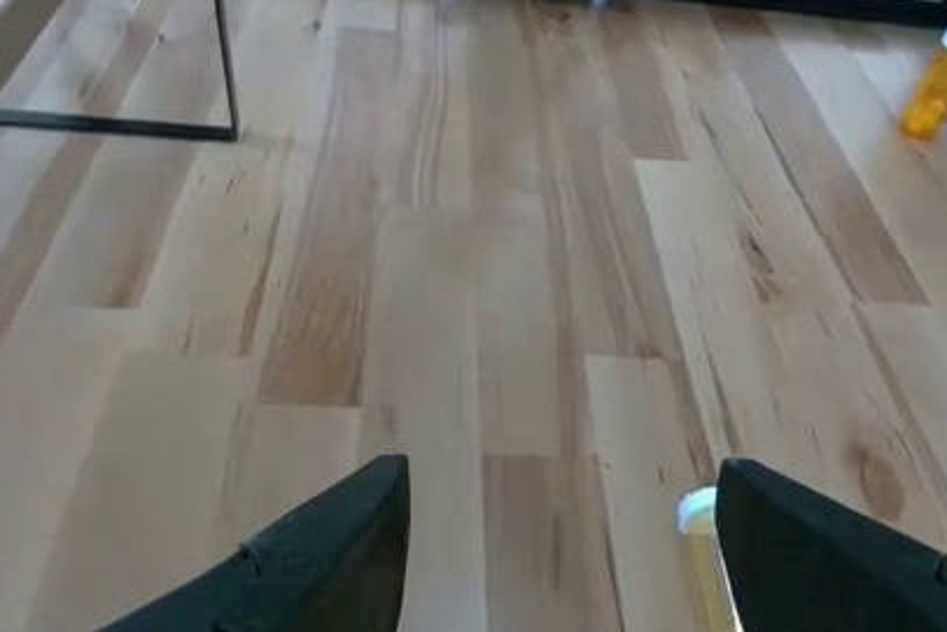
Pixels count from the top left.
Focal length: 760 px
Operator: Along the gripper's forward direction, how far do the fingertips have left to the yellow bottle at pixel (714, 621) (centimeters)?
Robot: Looking down the gripper's axis, the fingertips are behind the yellow bottle at pixel (714, 621) by 10.4 cm.
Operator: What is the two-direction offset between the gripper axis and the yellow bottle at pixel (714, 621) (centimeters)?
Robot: You point straight at the yellow bottle at pixel (714, 621) after moving 5.6 cm right and 10.6 cm down.
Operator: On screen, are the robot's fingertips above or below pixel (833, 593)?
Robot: The robot's fingertips appear above pixel (833, 593) in the image.
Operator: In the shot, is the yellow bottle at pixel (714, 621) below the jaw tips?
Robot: Yes.
